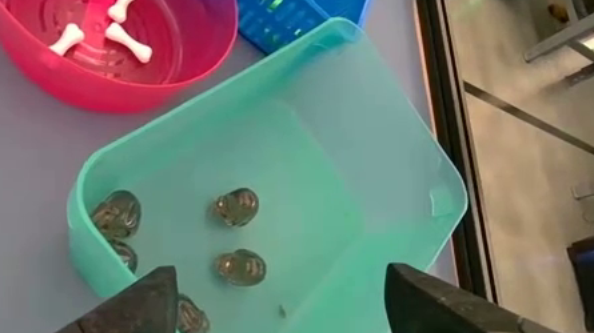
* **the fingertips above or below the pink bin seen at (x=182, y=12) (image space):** Below.
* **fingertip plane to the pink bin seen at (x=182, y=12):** 7 in.
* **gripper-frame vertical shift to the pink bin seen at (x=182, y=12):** Up 3 in.
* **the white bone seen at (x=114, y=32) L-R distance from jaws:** Left 3 in.
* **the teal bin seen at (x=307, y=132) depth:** 11 in.
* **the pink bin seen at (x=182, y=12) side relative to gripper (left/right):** Left.
